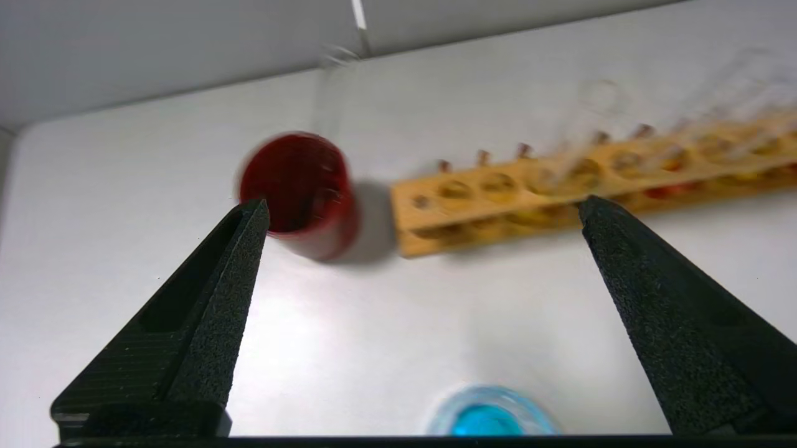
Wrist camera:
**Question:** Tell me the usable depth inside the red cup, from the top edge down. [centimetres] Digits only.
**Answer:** 9

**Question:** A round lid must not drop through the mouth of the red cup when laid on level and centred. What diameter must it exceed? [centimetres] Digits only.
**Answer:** 7

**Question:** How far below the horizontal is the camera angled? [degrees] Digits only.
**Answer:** 71

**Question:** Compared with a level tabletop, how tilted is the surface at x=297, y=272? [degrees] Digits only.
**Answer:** 0

